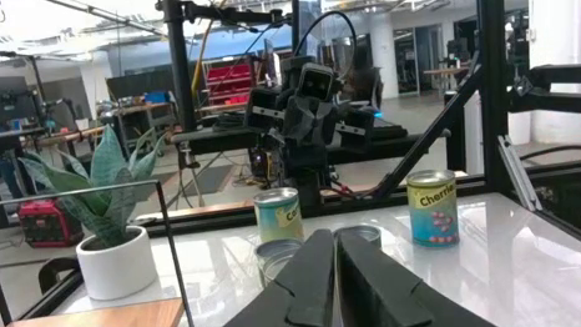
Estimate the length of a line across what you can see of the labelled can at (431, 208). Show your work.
Real span ≈ 6.4 cm
Edge pixels: (410, 210), (457, 207)
Span in pixels = √((457 − 410)² + (210 − 207)²) = 47 px
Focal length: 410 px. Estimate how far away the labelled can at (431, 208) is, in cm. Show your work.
Depth = focal length × real span ÷ span in pixels = 410 × 6.4 ÷ 47 = 55.8 cm
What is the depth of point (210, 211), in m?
0.847
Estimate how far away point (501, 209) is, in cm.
67.6
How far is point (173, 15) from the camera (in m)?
1.151
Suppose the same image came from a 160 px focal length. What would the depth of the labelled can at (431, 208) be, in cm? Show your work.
Depth = focal length × real span ÷ span in pixels = 160 × 6.4 ÷ 47 = 21.8 cm
